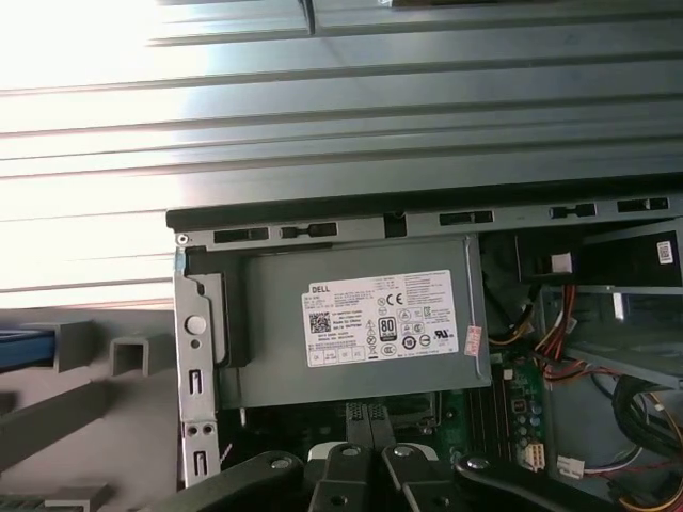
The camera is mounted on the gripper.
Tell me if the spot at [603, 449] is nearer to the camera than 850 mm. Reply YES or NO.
YES
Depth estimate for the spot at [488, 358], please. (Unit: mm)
216
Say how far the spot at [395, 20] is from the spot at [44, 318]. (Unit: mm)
417
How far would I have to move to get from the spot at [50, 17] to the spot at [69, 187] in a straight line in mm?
160
